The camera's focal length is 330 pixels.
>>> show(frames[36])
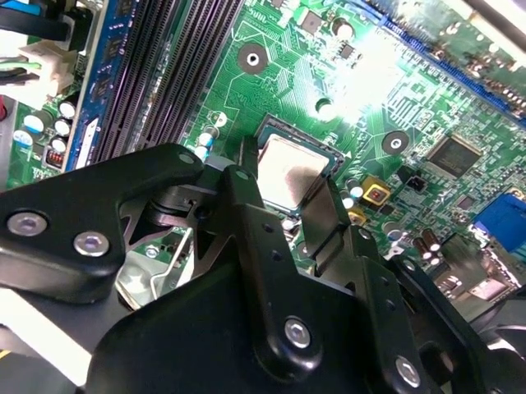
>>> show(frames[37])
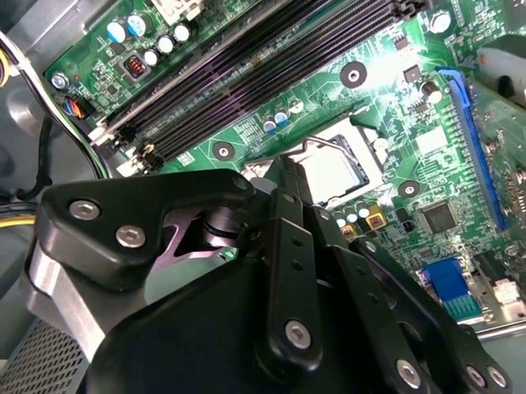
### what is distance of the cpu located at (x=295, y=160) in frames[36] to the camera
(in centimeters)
15.0cm

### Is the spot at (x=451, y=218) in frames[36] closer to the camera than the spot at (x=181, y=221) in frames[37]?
no

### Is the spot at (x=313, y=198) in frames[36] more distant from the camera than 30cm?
no

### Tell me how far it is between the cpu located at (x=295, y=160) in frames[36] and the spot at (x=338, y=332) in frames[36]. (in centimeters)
8.7cm

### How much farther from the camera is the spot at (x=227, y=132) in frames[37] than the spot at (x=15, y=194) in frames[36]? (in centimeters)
10.4cm

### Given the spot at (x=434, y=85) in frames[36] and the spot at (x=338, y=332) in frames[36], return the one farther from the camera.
the spot at (x=434, y=85) in frames[36]

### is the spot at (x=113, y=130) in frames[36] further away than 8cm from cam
yes

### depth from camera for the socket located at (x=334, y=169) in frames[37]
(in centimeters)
17.4cm

